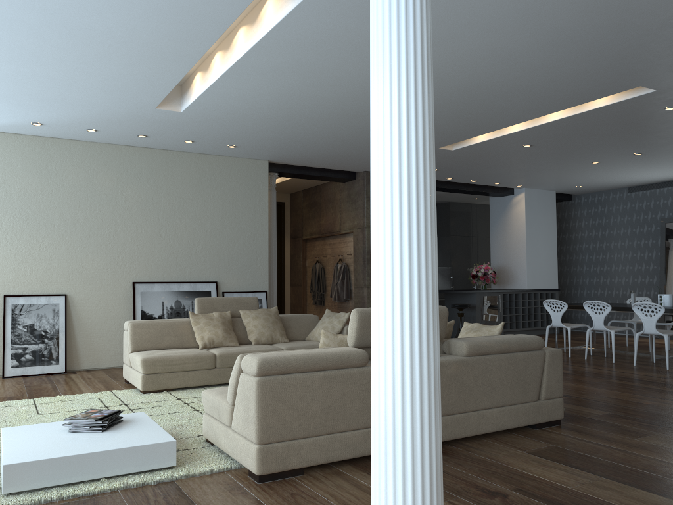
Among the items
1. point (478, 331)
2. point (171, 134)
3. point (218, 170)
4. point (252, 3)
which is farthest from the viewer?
point (218, 170)

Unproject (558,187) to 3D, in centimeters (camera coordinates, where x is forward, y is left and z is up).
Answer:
(1177, -449, 132)

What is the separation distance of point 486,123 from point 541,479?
468cm

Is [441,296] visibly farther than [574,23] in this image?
Yes

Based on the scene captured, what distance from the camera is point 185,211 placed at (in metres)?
8.31

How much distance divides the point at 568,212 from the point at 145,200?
30.6 feet

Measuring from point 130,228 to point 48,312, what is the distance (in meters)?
1.48

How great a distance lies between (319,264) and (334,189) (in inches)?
60.1

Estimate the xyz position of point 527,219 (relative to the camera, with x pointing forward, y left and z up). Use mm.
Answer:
(11847, -3881, 661)

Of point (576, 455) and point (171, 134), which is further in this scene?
point (171, 134)

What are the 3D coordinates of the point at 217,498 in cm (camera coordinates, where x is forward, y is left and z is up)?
(303, 62, -128)

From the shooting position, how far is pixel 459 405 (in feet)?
13.1

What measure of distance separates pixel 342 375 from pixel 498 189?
9181 mm

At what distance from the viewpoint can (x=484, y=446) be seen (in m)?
3.95

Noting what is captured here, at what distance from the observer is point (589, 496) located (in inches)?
119

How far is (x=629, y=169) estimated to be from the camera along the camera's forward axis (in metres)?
9.94

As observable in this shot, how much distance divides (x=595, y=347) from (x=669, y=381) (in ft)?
11.0

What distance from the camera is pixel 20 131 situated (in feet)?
23.5

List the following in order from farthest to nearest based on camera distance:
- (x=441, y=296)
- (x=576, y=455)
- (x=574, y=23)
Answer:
(x=441, y=296) > (x=574, y=23) > (x=576, y=455)

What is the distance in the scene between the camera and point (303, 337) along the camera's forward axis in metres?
7.27

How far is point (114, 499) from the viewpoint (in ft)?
9.94

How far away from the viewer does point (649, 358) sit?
832 centimetres

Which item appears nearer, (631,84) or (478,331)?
(478,331)
